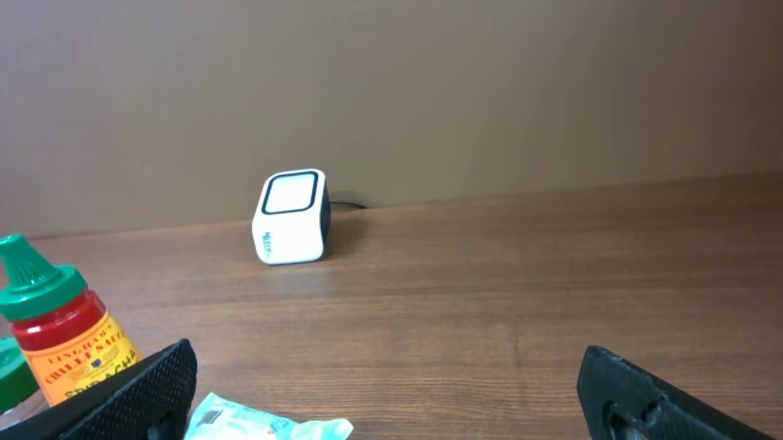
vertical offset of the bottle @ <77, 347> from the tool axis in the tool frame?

It's 9.6 cm down in the gripper's frame.

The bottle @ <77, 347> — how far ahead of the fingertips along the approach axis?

Looks like 10.7 cm.

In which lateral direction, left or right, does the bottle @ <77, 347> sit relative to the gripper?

Left for the bottle @ <77, 347>.

